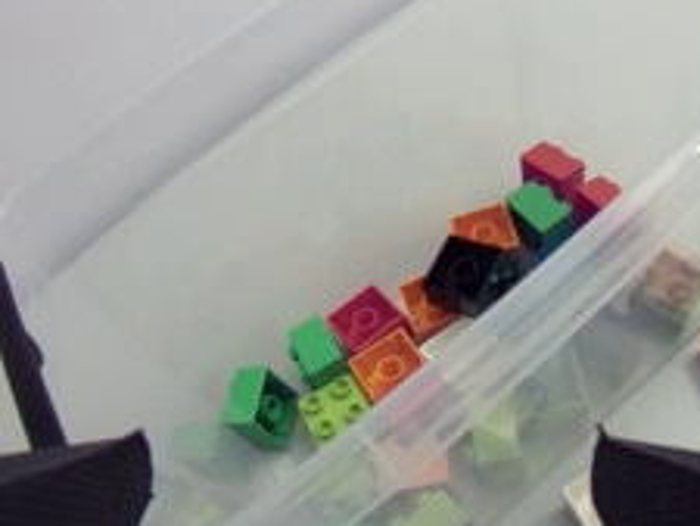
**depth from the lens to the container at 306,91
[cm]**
approx. 29.9 cm

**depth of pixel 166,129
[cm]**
approx. 27.6 cm

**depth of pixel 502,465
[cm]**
approx. 24.0 cm

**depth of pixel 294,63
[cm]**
approx. 29.2 cm

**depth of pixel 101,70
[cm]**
approx. 46.6 cm

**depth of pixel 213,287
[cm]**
approx. 32.0 cm

